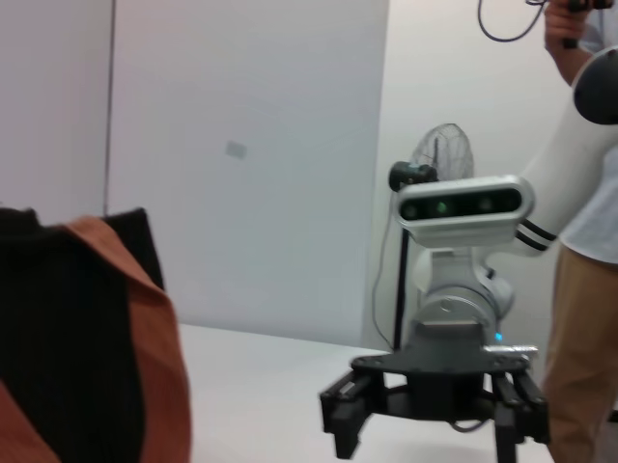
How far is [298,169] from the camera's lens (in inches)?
33.70

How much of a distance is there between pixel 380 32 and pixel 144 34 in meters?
0.350

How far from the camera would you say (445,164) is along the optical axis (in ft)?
7.012

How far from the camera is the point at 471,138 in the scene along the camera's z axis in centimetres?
212.0

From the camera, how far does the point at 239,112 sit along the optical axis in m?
0.866

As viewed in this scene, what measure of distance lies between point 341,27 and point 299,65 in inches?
3.03

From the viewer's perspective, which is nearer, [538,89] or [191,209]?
[191,209]

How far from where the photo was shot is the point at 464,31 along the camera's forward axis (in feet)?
6.874

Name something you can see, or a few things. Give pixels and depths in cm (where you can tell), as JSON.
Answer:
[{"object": "person", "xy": [579, 317]}, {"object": "fan", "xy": [443, 155], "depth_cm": 213.5}]

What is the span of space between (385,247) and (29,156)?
147.7 cm

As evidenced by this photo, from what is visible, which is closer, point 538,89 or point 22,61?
point 22,61

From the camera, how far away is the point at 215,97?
871 mm

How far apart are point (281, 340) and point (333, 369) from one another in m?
0.137

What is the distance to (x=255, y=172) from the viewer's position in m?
0.869

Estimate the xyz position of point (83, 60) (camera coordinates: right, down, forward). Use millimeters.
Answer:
(-304, -242, 826)

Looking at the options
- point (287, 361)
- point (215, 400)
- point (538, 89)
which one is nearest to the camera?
point (215, 400)

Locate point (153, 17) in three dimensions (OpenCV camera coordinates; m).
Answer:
(-0.221, -0.321, 0.879)

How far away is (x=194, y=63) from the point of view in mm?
873
